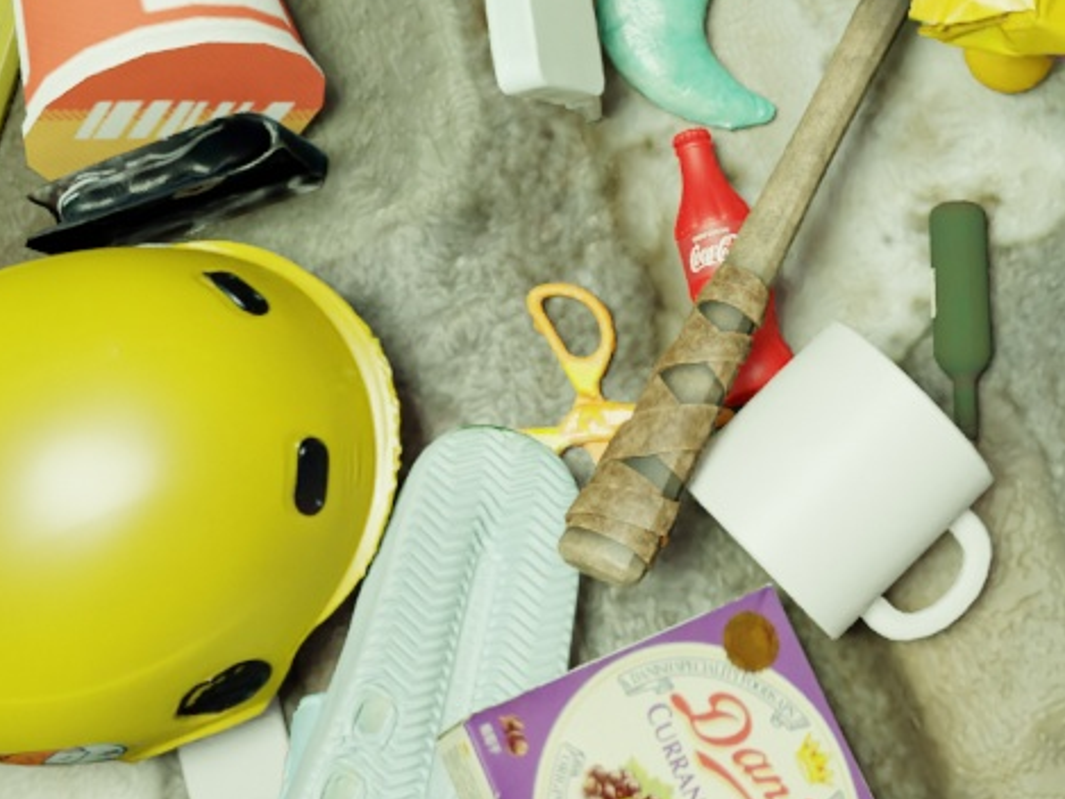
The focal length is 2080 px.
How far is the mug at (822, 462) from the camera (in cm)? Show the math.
Edges: (759, 394), (969, 607)
True size ≈ 12.0 cm
Apparent size = sqrt((969 - 759)^2 + (607 - 394)^2) = 299 px
Depth = focal length * true size / apparent size = 2080 * 12.0 / 299 = 83.5 cm
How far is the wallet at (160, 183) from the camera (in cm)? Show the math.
Edges: (26, 242), (313, 143)
True size ≈ 12.9 cm
Apparent size = sqrt((313 - 26)^2 + (242 - 143)^2) = 304 px
Depth = focal length * true size / apparent size = 2080 * 12.9 / 304 = 88.3 cm
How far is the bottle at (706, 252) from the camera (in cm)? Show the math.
Edges: (680, 130), (762, 388)
True size ≈ 11.5 cm
Apparent size = sqrt((762 - 680)^2 + (388 - 130)^2) = 271 px
Depth = focal length * true size / apparent size = 2080 * 11.5 / 271 = 88.3 cm
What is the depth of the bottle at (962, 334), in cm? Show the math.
Edges: (959, 200), (967, 437)
True size ≈ 10.0 cm
Apparent size = sqrt((967 - 959)^2 + (437 - 200)^2) = 237 px
Depth = focal length * true size / apparent size = 2080 * 10.0 / 237 = 87.8 cm
